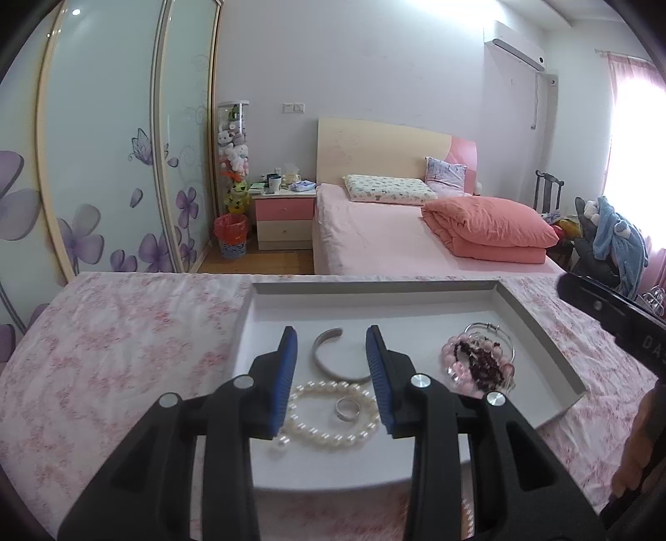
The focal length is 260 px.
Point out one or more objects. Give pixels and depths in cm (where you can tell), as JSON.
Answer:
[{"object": "pink floral cloth", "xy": [103, 354]}, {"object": "shallow white tray", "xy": [536, 328], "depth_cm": 22.5}, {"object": "silver cuff bangle", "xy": [329, 358]}, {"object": "pearl bracelet", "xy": [325, 433]}, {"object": "silver ring", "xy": [349, 408]}, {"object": "bed", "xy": [416, 233], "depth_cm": 130.2}]

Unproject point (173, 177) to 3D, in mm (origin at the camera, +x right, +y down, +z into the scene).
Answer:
(-947, -559, 1240)

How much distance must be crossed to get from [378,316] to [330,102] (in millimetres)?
2020

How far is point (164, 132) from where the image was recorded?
1033 mm

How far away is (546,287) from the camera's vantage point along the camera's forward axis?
0.36m

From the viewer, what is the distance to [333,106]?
5.754 feet

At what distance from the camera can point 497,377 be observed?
0.632 ft

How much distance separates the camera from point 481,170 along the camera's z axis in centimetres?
211.8

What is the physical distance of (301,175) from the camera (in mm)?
2028

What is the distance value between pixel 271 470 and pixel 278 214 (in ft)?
5.95

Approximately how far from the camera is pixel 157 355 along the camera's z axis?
207mm

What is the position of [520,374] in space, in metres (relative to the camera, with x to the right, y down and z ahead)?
(0.202, 0.110, 0.203)

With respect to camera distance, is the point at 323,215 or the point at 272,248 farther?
the point at 272,248

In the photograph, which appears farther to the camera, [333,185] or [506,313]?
[333,185]

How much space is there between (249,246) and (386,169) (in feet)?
4.25

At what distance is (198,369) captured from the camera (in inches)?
8.02

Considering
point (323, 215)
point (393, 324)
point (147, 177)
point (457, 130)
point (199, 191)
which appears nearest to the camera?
point (393, 324)

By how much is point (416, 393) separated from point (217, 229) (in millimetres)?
1902
